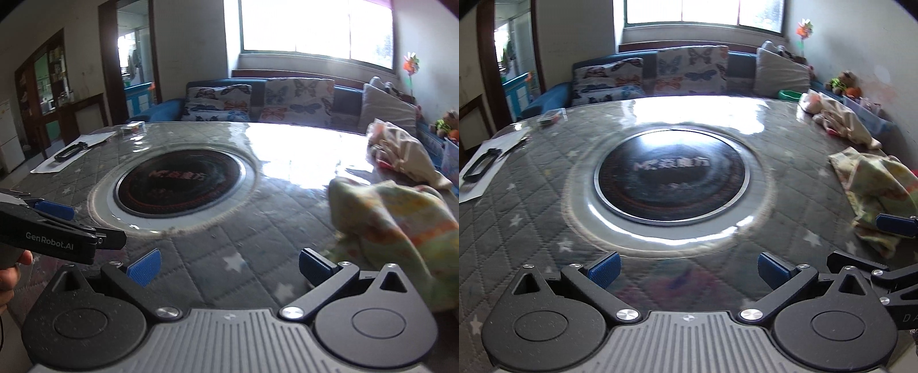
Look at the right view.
How much deeper does the spot at [623, 28] sit in the image than the spot at [562, 53]? Answer in millimetres. Return JSON. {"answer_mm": 367}
What is the depth value of the round hob at [671, 177]? Answer in millimetres. Return JSON. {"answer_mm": 293}
Say the depth of the spot at [859, 218]. Answer in millimetres. Return JSON. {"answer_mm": 216}
Tell me the distance between the spot at [562, 53] and the round hob at [671, 177]. Answer in millimetres. Return JSON. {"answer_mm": 2040}
Camera-wise, the spot at [746, 194] or the spot at [786, 231], which is closer? Return JSON. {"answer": "spot at [786, 231]"}
what depth is the spot at [718, 173] at
Answer in millimetres. Return JSON. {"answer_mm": 302}
How far away does the spot at [837, 130] sit from the point where this was shot? Answer in millimetres. Return JSON. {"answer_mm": 437}
How much is the distance from the spot at [718, 173] to the spot at [786, 231]? Answer in millimetres. Return JSON. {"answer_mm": 127}
